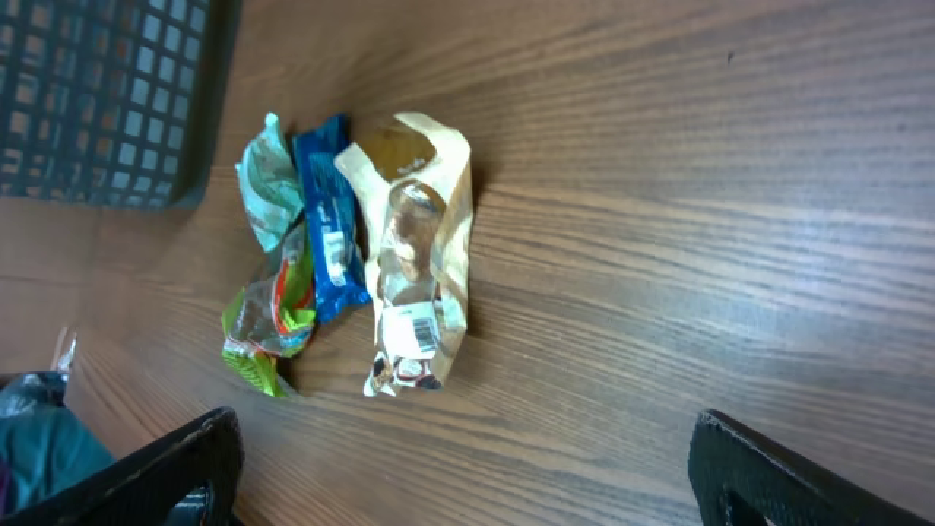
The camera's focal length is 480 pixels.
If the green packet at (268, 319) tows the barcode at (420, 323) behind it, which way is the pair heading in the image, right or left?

Left

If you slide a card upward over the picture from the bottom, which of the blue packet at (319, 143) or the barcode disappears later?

The blue packet

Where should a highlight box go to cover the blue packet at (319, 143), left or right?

Left

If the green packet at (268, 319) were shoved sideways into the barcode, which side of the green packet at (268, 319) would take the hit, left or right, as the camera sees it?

Right

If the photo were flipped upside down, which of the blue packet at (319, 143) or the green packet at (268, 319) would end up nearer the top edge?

The green packet

